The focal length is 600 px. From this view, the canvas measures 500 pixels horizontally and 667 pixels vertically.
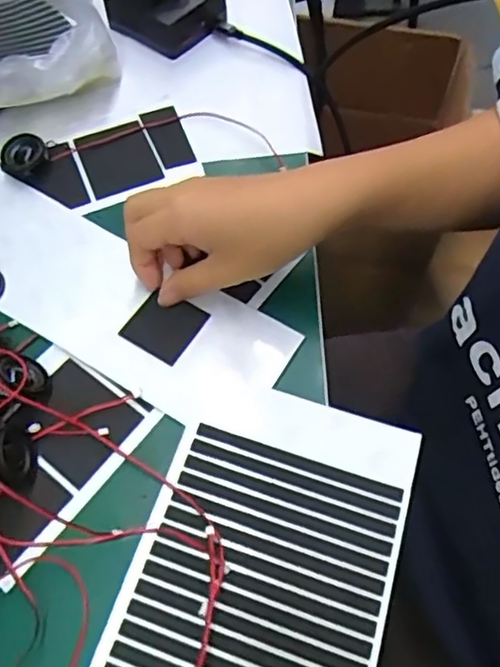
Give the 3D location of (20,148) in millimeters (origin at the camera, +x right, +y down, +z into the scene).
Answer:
(-157, -126, 404)

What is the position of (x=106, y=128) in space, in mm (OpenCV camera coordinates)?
(-107, -153, 439)

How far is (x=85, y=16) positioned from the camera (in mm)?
404

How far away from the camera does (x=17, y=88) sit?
15.77 inches

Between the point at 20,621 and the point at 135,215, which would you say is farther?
the point at 135,215

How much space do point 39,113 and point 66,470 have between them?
26.3cm

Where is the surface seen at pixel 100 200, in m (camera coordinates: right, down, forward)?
(-0.101, -0.090, 0.401)

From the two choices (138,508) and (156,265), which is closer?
(138,508)

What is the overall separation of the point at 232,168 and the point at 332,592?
27.6 cm

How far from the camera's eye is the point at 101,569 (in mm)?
295

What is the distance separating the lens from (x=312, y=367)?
345mm

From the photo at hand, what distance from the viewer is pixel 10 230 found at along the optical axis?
0.392 meters

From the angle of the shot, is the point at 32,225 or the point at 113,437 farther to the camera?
the point at 32,225

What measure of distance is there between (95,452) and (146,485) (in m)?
0.033

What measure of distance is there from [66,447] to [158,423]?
5.0 cm

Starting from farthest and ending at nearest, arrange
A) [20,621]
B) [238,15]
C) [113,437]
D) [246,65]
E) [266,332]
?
1. [238,15]
2. [246,65]
3. [266,332]
4. [113,437]
5. [20,621]

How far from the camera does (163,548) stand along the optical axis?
11.83 inches

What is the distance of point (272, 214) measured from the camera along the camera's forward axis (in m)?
0.312

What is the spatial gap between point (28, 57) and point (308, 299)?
251mm

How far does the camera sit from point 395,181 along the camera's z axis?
0.331m

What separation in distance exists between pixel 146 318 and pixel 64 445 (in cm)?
8.5

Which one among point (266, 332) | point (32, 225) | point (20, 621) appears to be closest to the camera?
point (20, 621)

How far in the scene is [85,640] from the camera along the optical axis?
0.283 meters
